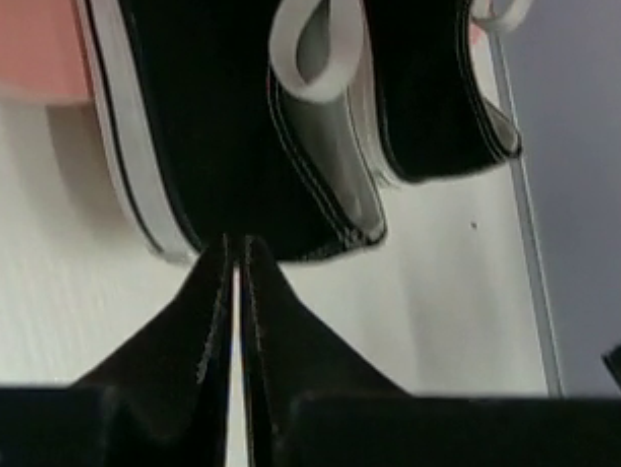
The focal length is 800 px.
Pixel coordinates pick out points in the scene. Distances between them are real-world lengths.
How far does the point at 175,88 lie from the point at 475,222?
1.006 ft

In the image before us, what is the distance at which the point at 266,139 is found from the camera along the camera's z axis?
0.819 feet

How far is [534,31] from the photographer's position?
1.982 ft

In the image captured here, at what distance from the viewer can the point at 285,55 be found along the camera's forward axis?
239 mm

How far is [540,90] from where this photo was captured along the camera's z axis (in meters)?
0.615

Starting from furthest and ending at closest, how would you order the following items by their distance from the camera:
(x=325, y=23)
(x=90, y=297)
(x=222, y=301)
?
(x=90, y=297), (x=325, y=23), (x=222, y=301)

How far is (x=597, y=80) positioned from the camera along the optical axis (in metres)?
0.594

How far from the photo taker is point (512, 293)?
1.796 feet

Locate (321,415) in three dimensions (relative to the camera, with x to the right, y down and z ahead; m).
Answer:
(0.000, 0.008, 0.037)

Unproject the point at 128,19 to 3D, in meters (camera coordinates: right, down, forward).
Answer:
(-0.056, -0.066, 0.240)

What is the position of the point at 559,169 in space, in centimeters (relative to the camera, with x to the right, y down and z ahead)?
(19.1, -5.0, 62.7)

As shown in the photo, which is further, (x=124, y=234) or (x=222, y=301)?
(x=124, y=234)

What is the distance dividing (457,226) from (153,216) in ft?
0.912

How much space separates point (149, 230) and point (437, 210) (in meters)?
0.253

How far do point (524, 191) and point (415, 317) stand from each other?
0.184m

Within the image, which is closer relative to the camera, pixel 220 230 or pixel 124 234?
pixel 220 230

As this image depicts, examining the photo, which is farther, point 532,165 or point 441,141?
point 532,165

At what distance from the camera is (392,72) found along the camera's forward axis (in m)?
0.317

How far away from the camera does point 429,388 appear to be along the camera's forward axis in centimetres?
46.1

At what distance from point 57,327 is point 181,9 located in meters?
0.119

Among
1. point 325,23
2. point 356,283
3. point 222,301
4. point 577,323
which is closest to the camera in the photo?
point 222,301

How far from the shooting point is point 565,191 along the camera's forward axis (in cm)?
63.1

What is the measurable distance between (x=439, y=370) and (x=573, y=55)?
27.5 cm
